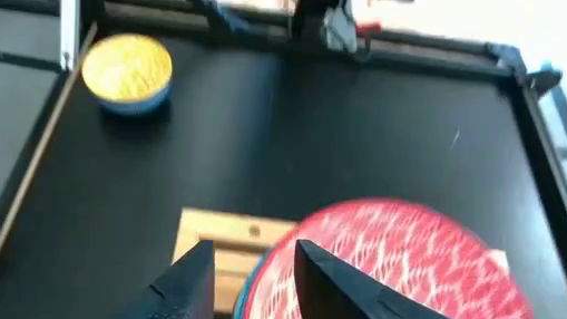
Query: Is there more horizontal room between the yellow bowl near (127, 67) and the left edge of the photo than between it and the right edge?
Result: no
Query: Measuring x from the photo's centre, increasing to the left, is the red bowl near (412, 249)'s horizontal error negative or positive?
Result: negative
